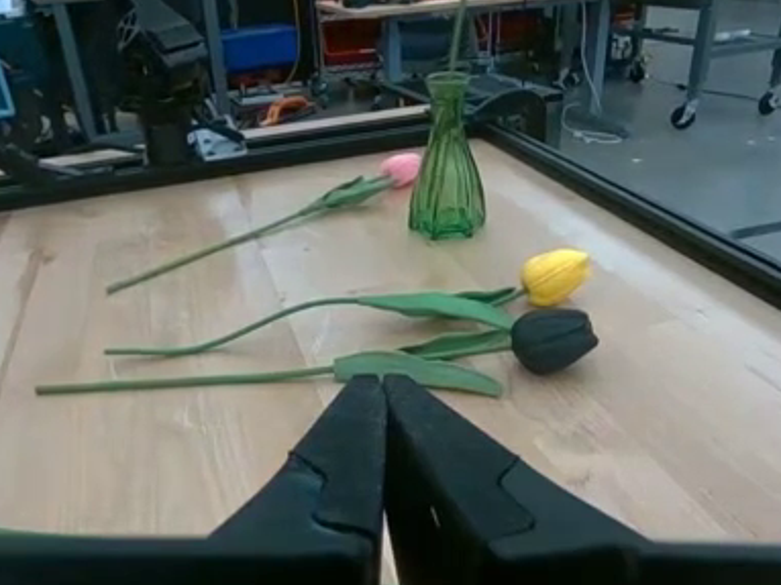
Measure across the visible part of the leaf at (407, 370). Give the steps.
Actual span ≈ 9.3 cm
Opposite edges: (335, 364), (495, 379)
Span in the image = √((495 - 335)² + (379 - 364)²) = 161 px
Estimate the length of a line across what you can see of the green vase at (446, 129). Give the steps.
Actual span ≈ 13.0 cm
Opposite edges: (446, 72), (446, 237)
Span in the image = 237 - 72 = 165 px
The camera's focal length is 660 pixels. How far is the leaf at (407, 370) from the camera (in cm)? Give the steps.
Depth = focal length × actual span / span in the image = 660 × 9.3 / 161 = 38.1 cm
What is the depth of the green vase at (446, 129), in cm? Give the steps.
Depth = focal length × actual span / span in the image = 660 × 13.0 / 165 = 52.0 cm
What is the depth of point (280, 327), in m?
0.445
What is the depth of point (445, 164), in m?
0.525
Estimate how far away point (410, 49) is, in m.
3.316
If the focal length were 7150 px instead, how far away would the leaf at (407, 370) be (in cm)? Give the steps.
Depth = focal length × actual span / span in the image = 7150 × 9.3 / 161 = 413.0 cm
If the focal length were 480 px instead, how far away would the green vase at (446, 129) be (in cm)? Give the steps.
Depth = focal length × actual span / span in the image = 480 × 13.0 / 165 = 37.8 cm
